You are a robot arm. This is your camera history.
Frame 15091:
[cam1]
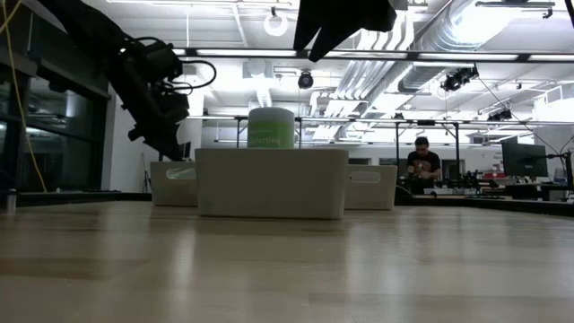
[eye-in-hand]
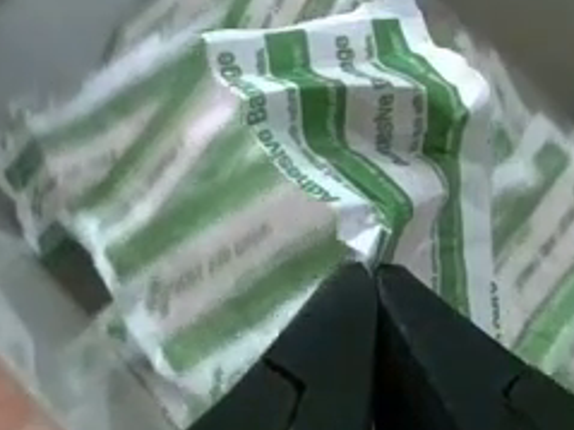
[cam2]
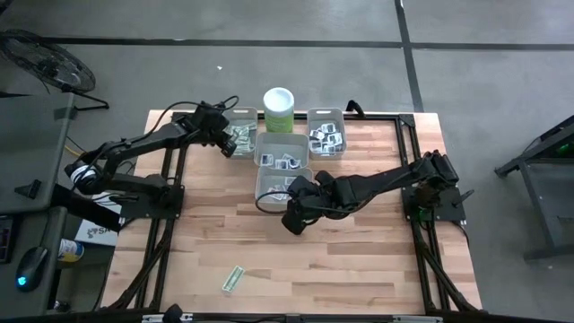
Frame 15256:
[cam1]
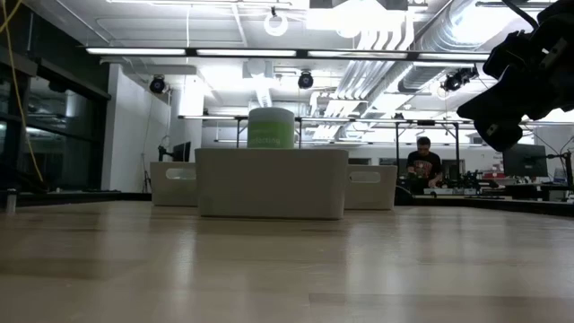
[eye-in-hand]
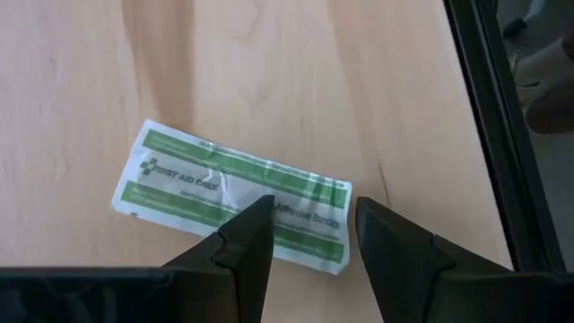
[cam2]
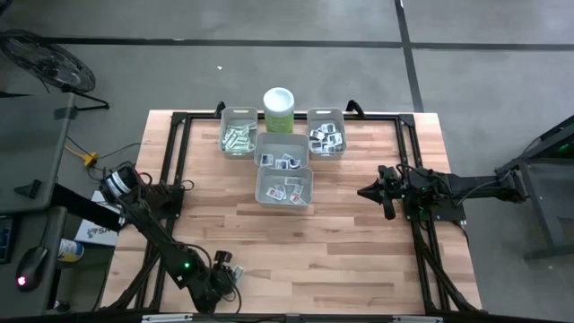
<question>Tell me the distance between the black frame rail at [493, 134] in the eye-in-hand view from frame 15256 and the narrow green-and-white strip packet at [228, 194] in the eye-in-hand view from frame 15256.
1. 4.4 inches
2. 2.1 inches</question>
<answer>1</answer>
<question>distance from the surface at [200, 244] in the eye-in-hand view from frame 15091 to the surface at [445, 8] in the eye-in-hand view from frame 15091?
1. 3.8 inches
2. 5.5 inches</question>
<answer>1</answer>
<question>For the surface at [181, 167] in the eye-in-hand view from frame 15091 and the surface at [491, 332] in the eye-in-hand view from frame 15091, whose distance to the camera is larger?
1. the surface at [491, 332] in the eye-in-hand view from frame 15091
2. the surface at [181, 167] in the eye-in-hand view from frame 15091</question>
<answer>2</answer>
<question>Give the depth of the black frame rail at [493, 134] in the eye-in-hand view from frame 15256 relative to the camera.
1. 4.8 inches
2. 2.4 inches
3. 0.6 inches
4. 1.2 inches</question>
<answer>1</answer>
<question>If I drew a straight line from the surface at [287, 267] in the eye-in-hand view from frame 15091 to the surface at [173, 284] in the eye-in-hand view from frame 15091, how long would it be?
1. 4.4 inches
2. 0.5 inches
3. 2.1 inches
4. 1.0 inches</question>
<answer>4</answer>
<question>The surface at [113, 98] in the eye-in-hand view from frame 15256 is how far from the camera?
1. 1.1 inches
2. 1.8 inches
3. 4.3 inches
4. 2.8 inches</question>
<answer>3</answer>
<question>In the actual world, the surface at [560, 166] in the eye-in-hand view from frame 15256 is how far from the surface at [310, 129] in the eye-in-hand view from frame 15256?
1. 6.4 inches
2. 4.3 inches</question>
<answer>2</answer>
